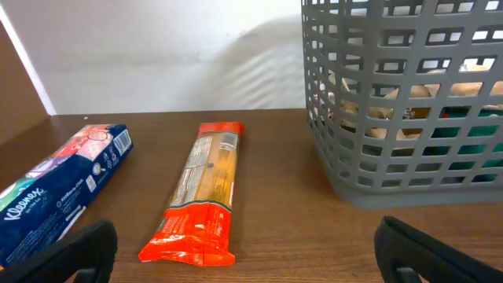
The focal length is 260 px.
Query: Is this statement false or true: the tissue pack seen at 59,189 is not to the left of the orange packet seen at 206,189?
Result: False
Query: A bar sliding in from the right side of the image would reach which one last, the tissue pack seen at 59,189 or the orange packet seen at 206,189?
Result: The tissue pack
